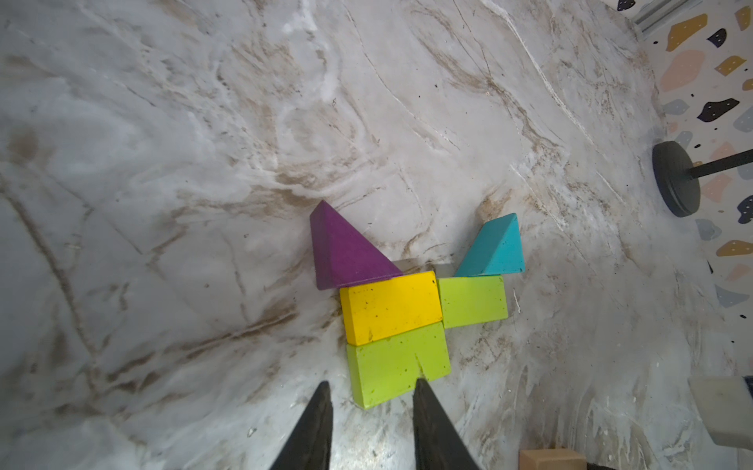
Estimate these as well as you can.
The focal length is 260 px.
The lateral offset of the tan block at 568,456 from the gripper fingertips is 14.7 centimeters right.
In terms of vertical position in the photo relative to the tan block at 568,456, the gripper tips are further up.
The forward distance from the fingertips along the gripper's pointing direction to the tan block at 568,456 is 4.7 centimeters.
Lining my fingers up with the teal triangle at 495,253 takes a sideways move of 8.2 centimeters right.
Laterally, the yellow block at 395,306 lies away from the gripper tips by 1.3 centimeters right.
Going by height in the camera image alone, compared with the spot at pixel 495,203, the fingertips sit lower.
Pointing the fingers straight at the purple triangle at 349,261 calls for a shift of 1.2 centimeters left and 2.2 centimeters up.
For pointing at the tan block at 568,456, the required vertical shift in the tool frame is down.
